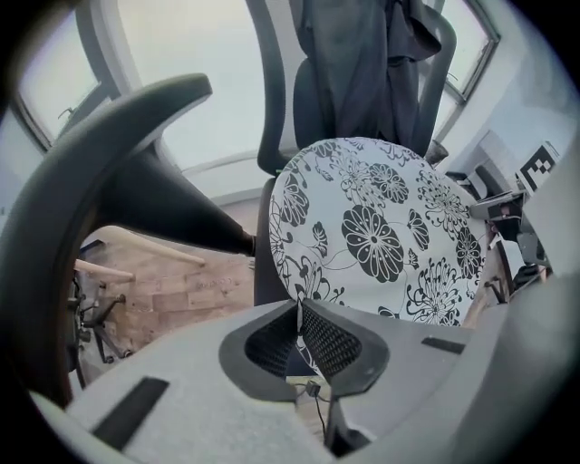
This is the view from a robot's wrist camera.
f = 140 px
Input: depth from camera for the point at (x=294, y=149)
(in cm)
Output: 29.4 centimetres
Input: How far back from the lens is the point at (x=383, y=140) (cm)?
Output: 25.4 centimetres
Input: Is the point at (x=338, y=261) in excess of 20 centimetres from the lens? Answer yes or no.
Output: No
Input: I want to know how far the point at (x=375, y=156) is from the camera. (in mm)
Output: 192 millimetres
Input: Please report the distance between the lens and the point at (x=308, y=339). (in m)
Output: 0.090 metres
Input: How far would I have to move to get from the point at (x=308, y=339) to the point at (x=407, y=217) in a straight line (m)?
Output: 0.202 metres
